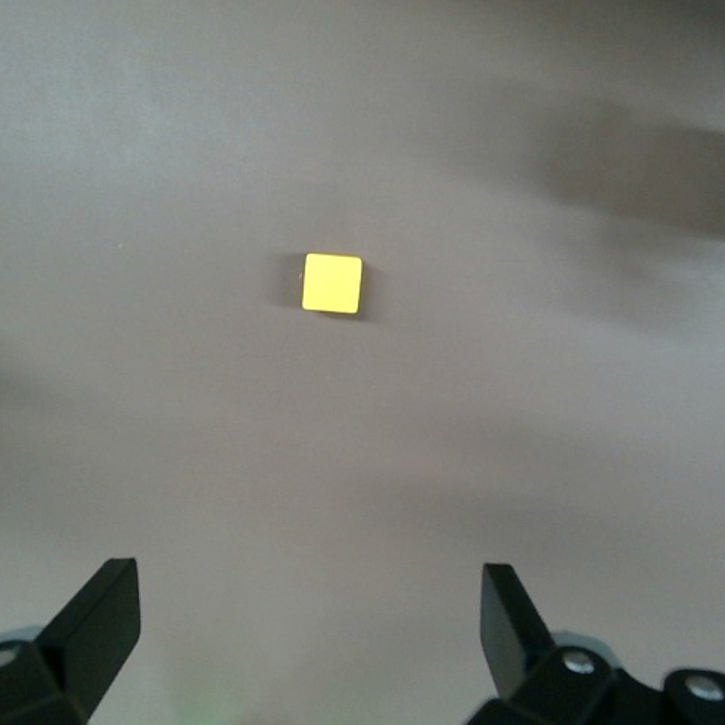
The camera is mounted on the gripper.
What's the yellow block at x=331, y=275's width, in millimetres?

Approximately 50 millimetres

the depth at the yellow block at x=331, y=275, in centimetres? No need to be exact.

Approximately 52 centimetres

